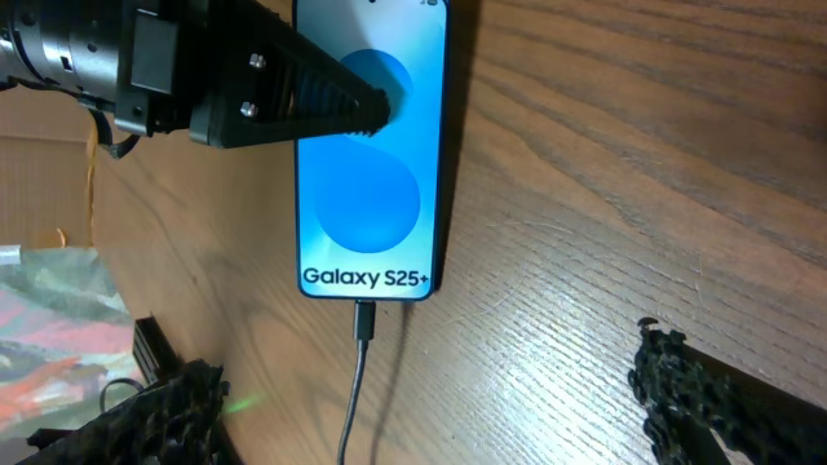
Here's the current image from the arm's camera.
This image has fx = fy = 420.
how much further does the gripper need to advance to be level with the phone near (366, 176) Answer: Approx. 13.9 cm
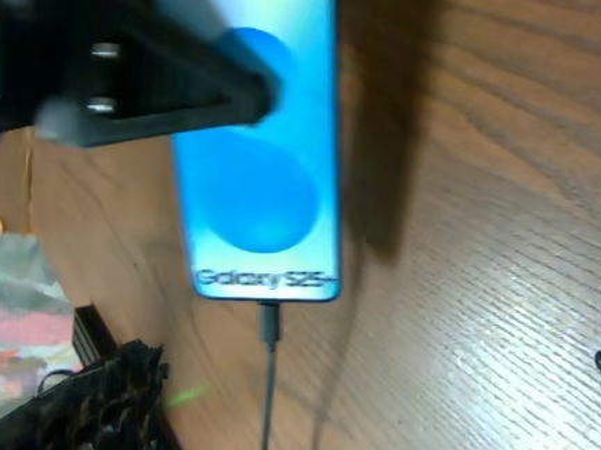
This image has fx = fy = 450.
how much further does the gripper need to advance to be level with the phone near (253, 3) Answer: Approx. 12.2 cm
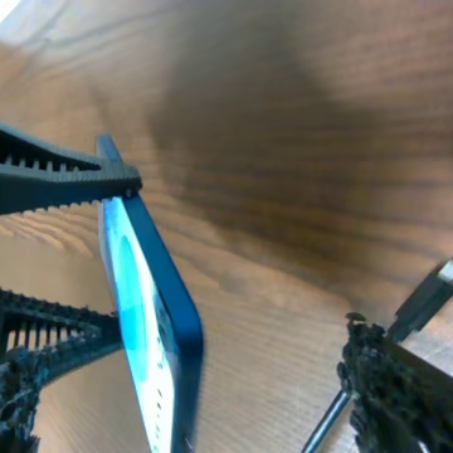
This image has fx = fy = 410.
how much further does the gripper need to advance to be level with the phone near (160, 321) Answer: Approx. 1.4 cm
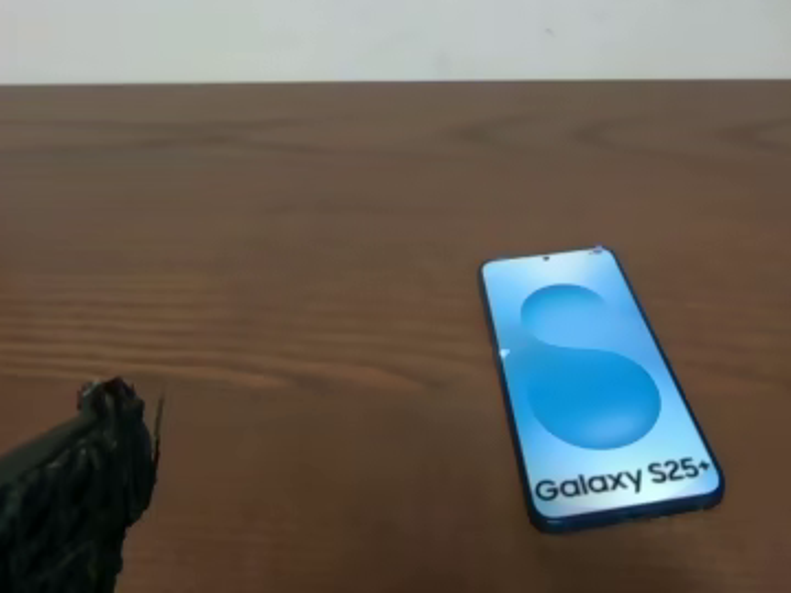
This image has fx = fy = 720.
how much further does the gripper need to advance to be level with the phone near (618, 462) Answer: Approx. 13.2 cm
